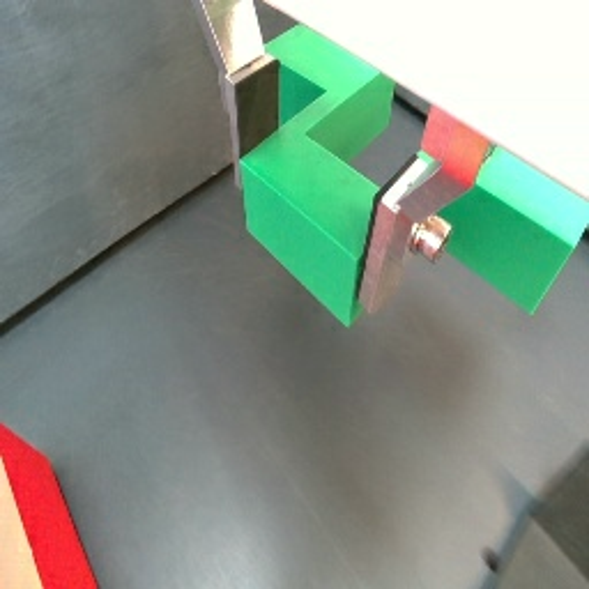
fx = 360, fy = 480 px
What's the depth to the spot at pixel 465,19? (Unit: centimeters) 6.3 centimeters
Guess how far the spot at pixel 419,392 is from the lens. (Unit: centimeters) 22.0 centimeters
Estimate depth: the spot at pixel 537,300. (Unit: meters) 0.146 meters
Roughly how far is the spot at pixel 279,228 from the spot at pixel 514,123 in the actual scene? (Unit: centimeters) 10.0 centimeters
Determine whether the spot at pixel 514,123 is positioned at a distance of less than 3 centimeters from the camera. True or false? false
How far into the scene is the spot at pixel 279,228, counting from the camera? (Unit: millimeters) 154 millimeters
